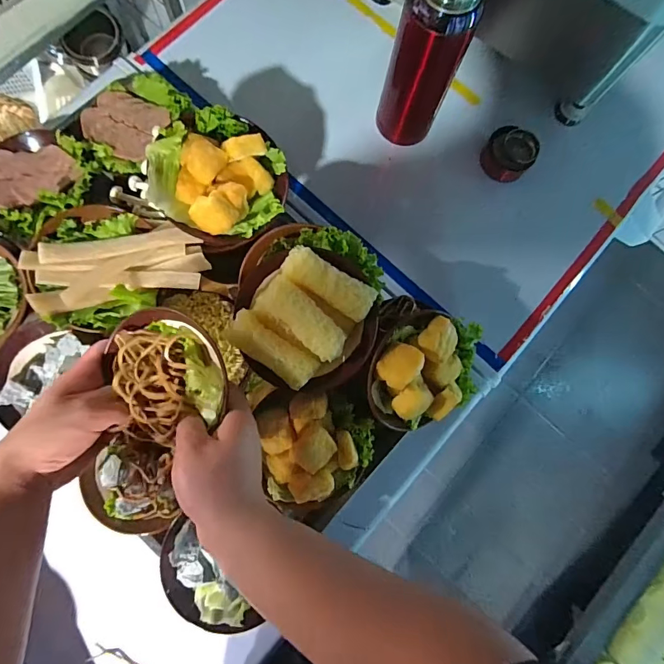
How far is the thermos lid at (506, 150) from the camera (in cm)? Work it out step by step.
Edge pixels: (526, 130), (493, 180)
Physical size ≈ 8.3 cm
Apparent size = √((526 − 493)² + (180 − 130)²) = 60 px
Focal length ≈ 410 px
Depth = focal length × physical size / apparent size = 410 × 8.3 / 60 = 56.7 cm
